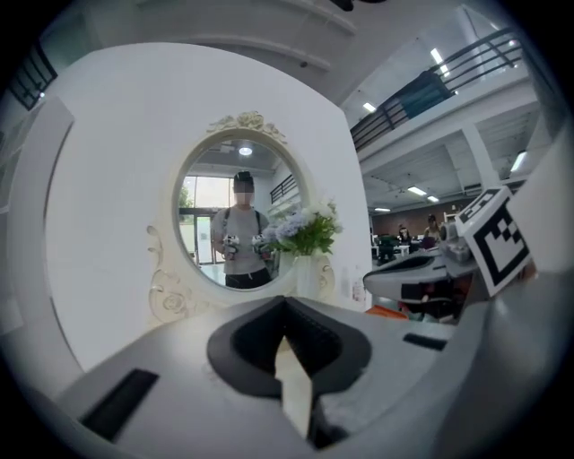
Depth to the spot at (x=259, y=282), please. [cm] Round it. 44 centimetres
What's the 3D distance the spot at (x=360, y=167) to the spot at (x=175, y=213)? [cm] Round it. 340 centimetres
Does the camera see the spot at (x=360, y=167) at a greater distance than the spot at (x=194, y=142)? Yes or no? Yes
